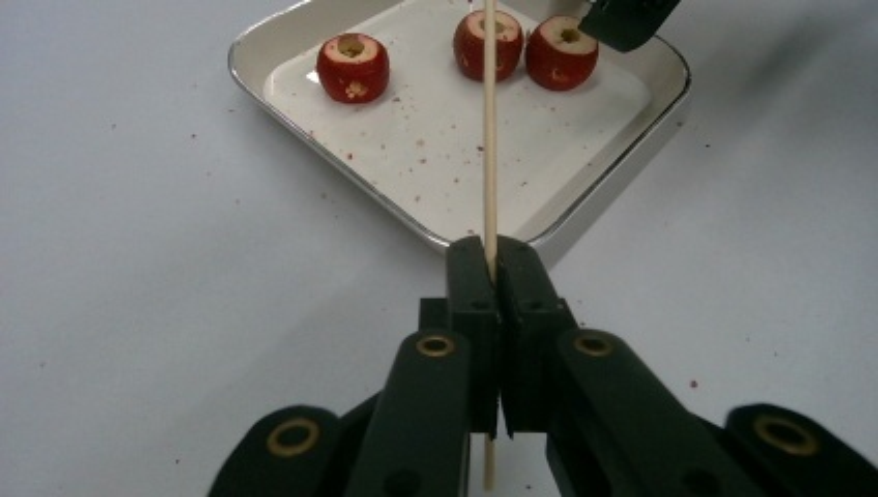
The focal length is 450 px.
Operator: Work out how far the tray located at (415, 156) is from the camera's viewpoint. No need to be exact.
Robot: around 17 cm
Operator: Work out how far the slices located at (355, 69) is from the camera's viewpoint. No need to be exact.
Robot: around 17 cm
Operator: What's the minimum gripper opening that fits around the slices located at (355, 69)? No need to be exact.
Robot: around 3 cm
